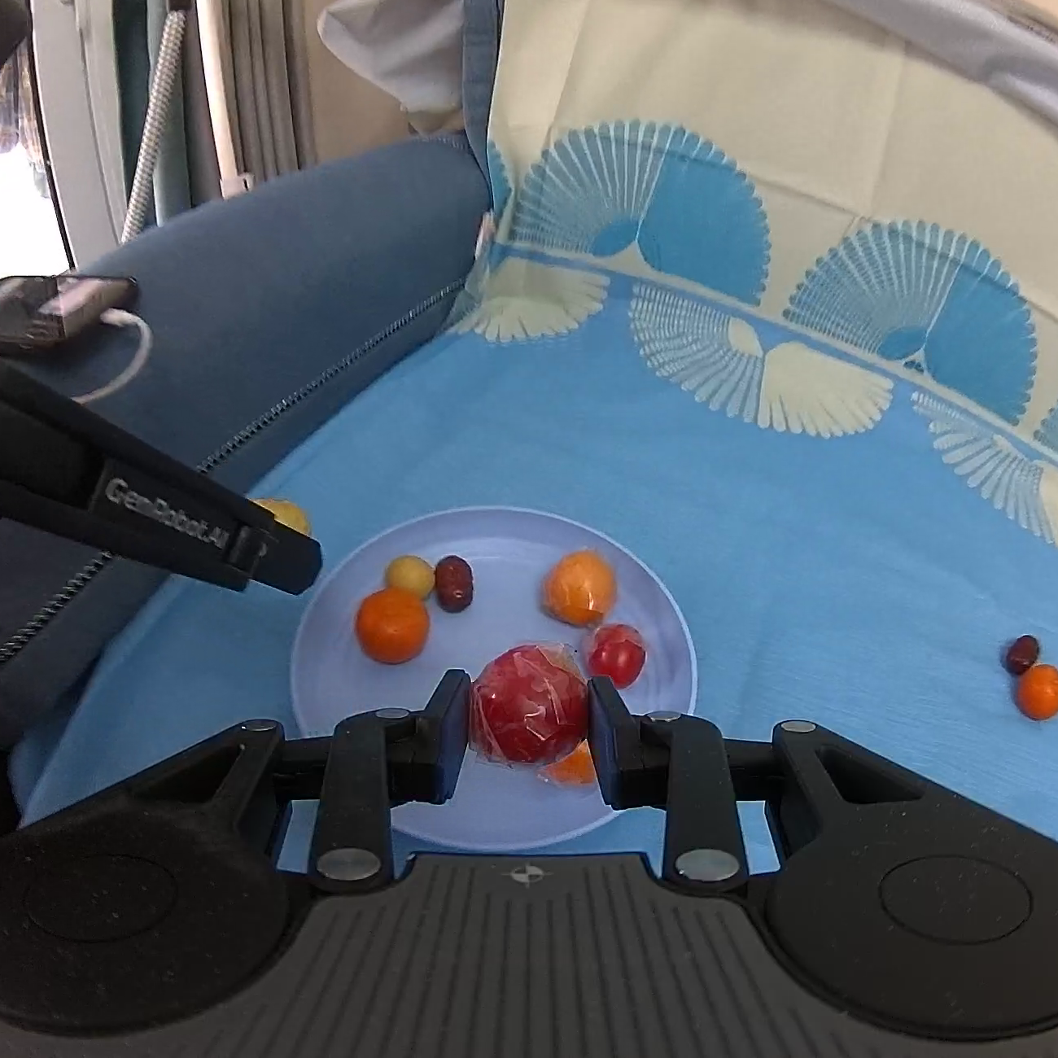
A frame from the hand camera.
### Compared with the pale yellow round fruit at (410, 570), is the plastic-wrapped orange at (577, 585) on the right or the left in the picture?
right

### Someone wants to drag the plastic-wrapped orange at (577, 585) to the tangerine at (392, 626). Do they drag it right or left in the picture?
left

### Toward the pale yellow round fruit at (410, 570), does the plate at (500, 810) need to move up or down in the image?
up

